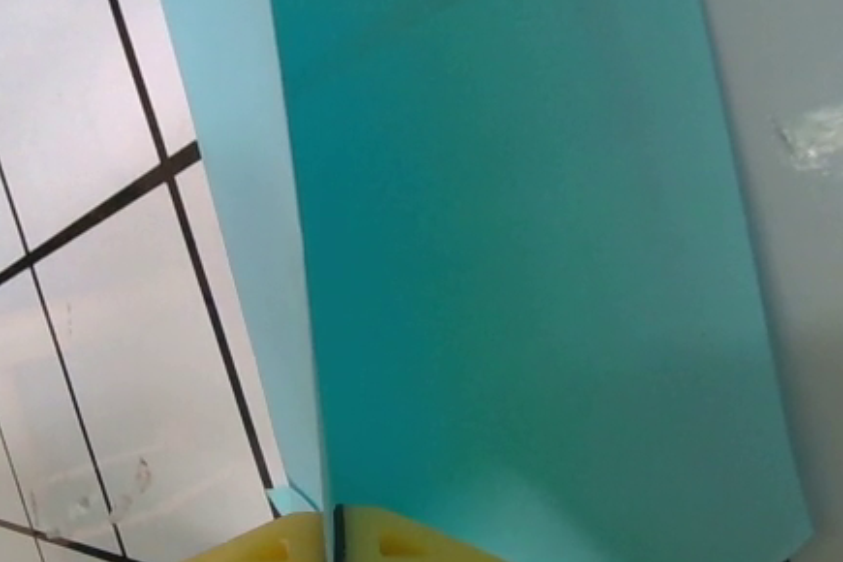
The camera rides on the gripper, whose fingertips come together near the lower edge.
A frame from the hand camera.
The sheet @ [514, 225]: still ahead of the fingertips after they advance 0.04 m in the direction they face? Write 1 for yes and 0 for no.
0
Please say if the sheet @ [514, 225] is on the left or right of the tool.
right
